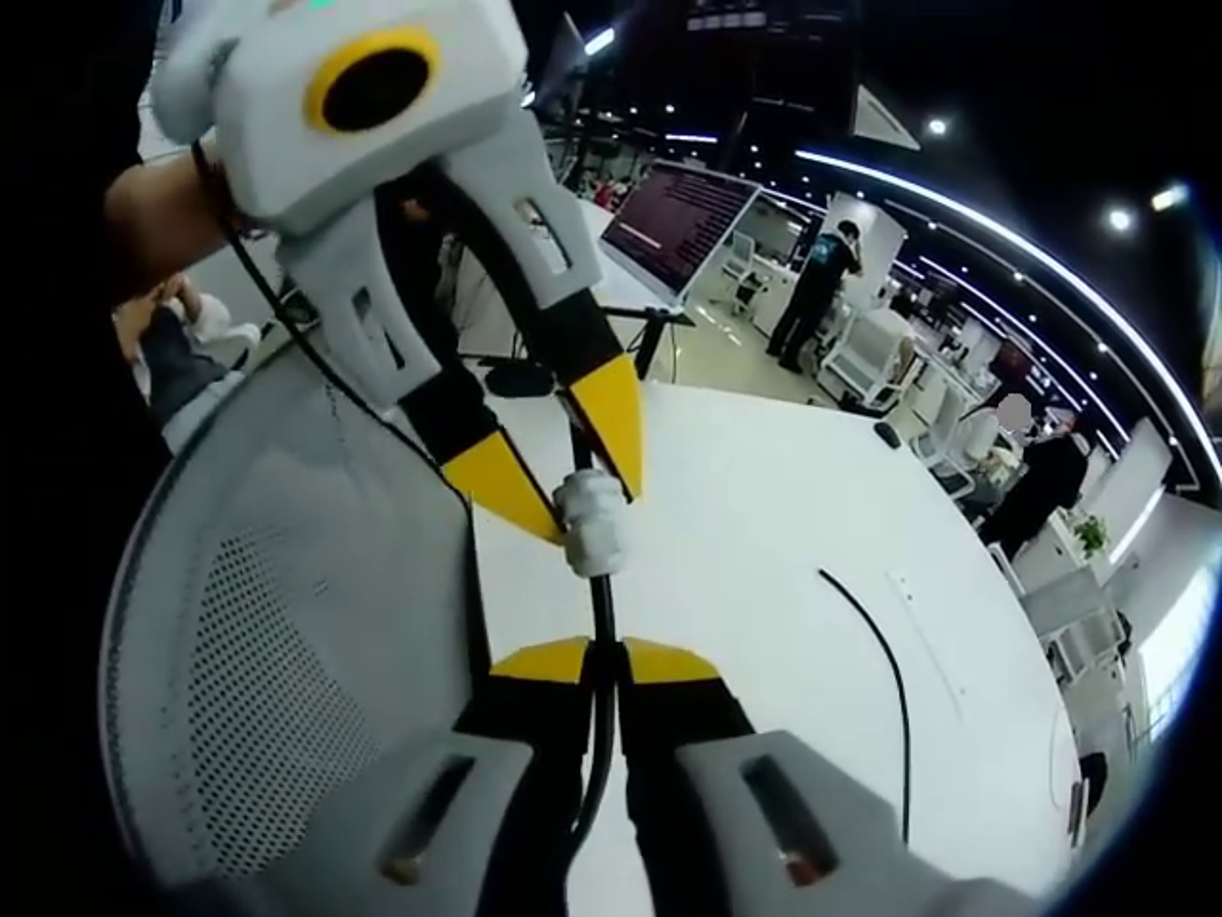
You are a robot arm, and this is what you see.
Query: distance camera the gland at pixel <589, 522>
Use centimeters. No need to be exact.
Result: 12 centimeters.
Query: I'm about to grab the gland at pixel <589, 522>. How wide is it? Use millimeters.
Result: 19 millimeters.
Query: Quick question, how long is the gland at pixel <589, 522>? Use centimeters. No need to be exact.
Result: 3 centimeters.
